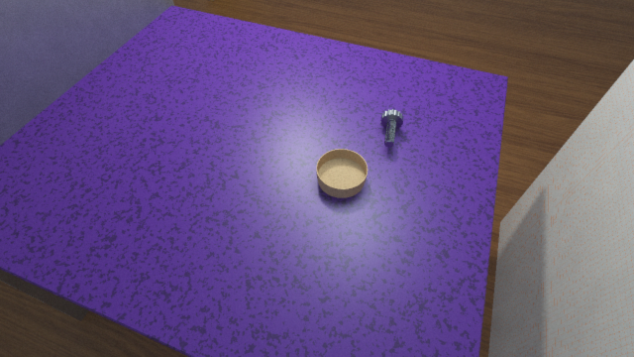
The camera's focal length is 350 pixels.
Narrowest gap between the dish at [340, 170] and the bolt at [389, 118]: 6.6 centimetres
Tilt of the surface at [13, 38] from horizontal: 90°
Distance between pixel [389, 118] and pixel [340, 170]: 16.3 centimetres
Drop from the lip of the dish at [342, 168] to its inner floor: 2.5 centimetres
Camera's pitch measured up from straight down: 37°
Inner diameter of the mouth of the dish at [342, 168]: 9.6 centimetres
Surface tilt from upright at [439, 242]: 90°
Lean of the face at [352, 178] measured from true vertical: 90°
